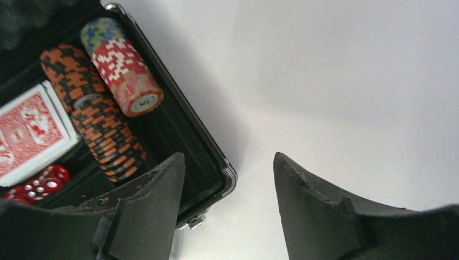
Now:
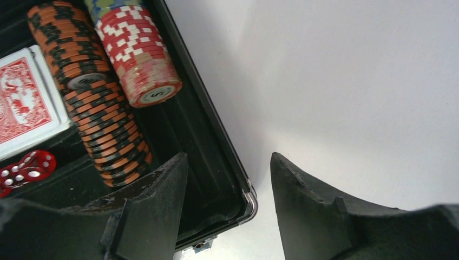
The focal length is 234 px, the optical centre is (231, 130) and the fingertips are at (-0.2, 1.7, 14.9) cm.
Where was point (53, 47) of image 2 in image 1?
[61, 78]
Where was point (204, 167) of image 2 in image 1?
[190, 158]
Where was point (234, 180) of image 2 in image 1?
[215, 162]
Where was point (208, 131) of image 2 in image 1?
[189, 126]
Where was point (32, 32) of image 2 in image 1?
[44, 70]
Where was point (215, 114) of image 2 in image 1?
[192, 111]
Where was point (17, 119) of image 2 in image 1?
[36, 141]
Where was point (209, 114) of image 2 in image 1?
[187, 112]
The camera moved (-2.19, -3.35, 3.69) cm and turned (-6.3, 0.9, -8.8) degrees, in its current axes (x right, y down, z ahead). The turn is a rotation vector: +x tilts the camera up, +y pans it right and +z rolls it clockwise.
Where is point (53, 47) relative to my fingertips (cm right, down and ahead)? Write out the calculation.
In image 1: (61, 78)
Lens distortion: small
Without the rotation = (61, 78) rotated by (6.3, -0.9, 8.8) degrees = (61, 22)
Shift in y = 22 - 47 = -25 px
Pixels from centre = 22 - 130 = -108 px
Depth = (focal length × move down - pixels from centre × move ahead) / shift = (234 × (-3.35) - (-108) × 3.69) / (-25) = (-783.9 - (-398.52)) / (-25) = -385.38 / (-25) = 15.4 cm
Right of the camera ≈ -11.9 cm
Down from the camera ≈ -5.5 cm
Offset = (right, down, depth) - fingertips = (-11.9, -5.5, 15.4) - (-0.2, 1.7, 14.9) = (-11.7, -7.2, 0.5) cm
Would the fingertips close on that exact spot? no
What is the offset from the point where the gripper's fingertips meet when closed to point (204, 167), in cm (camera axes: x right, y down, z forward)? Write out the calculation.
In image 1: (190, 158)
Lens distortion: small
Without the rotation = (190, 158) rotated by (6.3, -0.9, 8.8) degrees = (185, 125)
Shift in y = 125 - 167 = -42 px
Pixels from centre = 125 - 130 = -5 px
Depth = (focal length × move down - pixels from centre × move ahead) / shift = (234 × (-3.35) - (-5) × 3.69) / (-42) = (-783.9 - (-18.45)) / (-42) = -765.45 / (-42) = 18.2 cm
Right of the camera = (x - centre x) × depth / focal length = (204 - 231) × 18.2 / 234 = -2.1 cm
Down from the camera = (y - centre y) × depth / focal length = (167 - 130) × 18.2 / 234 = 2.9 cm
Offset = (right, down, depth) - fingertips = (-2.1, 2.9, 18.2) - (-0.2, 1.7, 14.9) = (-1.9, 1.2, 3.3) cm
Would the fingertips close on that exact spot? no
